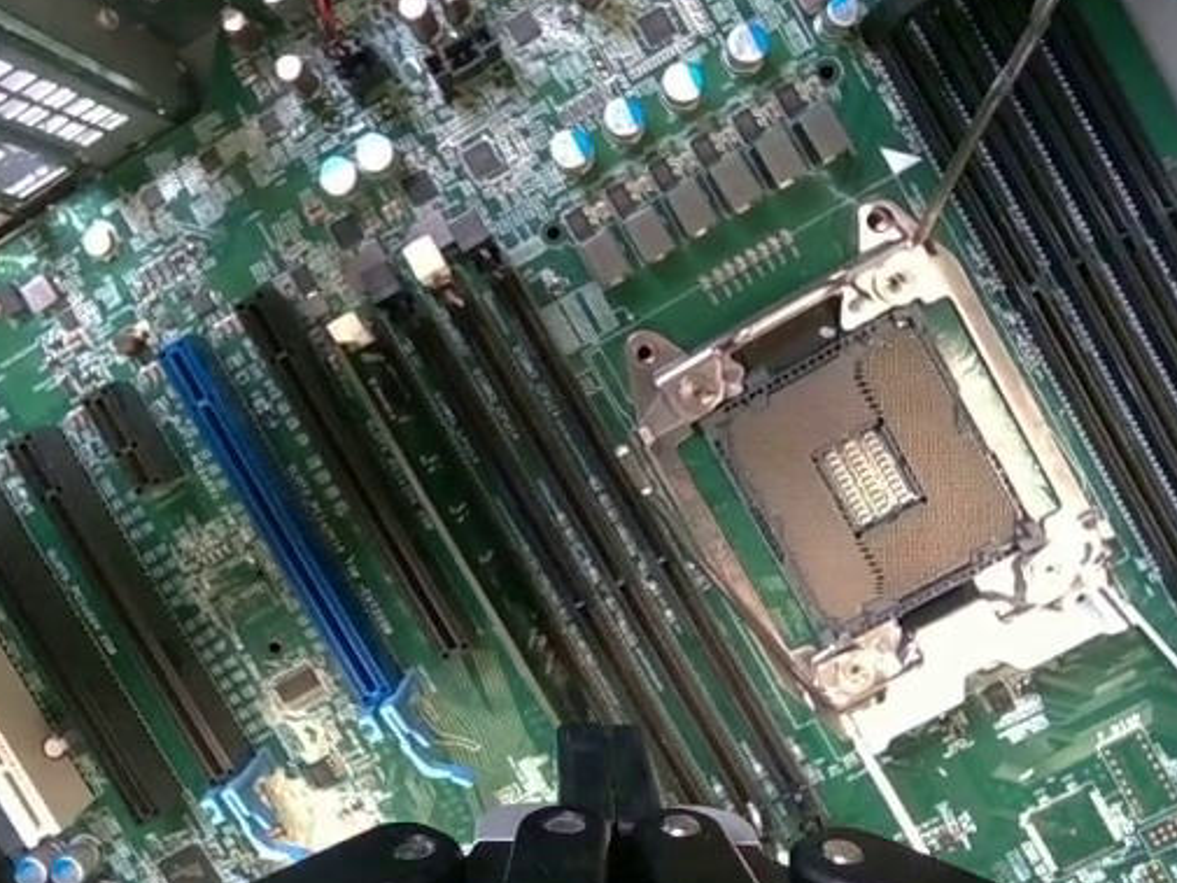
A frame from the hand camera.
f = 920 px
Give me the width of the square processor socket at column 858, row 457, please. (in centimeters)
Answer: 5 centimeters
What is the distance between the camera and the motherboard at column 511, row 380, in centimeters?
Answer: 20 centimeters
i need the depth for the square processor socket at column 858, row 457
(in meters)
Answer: 0.20 meters
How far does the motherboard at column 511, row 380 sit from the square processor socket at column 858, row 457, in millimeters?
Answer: 77 millimeters
